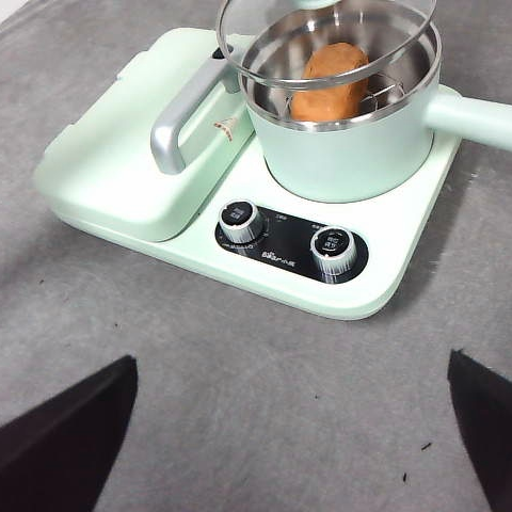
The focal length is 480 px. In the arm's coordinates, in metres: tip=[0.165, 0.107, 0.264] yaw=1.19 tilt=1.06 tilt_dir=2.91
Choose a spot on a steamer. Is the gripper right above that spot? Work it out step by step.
Steamer: pixel (348, 155)
Spot straight below the gripper: below the image
Gap right in the image ≈ 0.010 m
Gap up in the image ≈ 0.226 m
Image right, in the arm's axes = (cos(yaw), sin(yaw)) = (cos(1.19), sin(1.19)) = (0.372, 0.928)
Image up, in the arm's axes = (-sin(yaw), cos(yaw)) = (-0.928, 0.372)
Move = gap right × image right + gap up × image up = 0.010 × (0.372, 0.928) + 0.226 × (-0.928, 0.372) = (-0.206, 0.093) m
Target = tip + move = (0.165, 0.107) + (-0.206, 0.093) = (-0.041, 0.200) m
Distance to move = √((-0.206)² + 0.093²) = 0.226 m
Lined up (within 0.02 m)? 0.226 ≥ 0.02, so no
